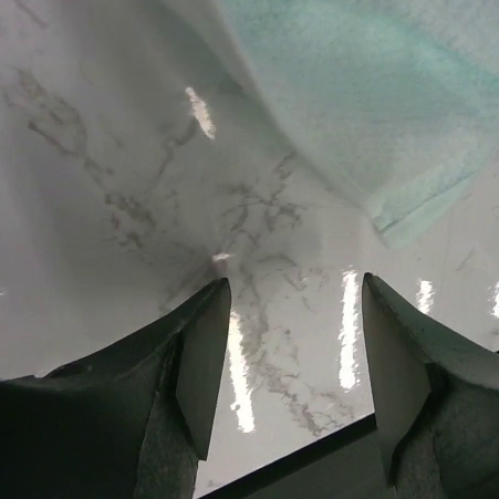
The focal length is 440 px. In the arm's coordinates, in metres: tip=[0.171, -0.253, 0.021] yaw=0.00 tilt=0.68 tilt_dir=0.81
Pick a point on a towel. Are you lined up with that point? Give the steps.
Towel: pixel (393, 73)
Where the gripper would land if it went straight down: (274, 273)
Error right in the picture ≈ 0.044 m
Error up in the picture ≈ 0.068 m
Picture right, in the arm's axes = (cos(yaw), sin(yaw)) = (cos(0.00), sin(0.00)) = (1.000, 0.000)
Picture up, in the arm's axes = (-sin(yaw), cos(yaw)) = (0.000, 1.000)
Move = error right * picture right + error up * picture up = 0.044 * (1.000, 0.000) + 0.068 * (0.000, 1.000) = (0.044, 0.068) m
Goal = tip + move = (0.171, -0.253) + (0.044, 0.068) = (0.215, -0.185) m
Length of the move = sqrt(0.044^2 + 0.068^2) = 0.081 m
Lined up (within 0.02 m)? 0.081 >= 0.02, so no
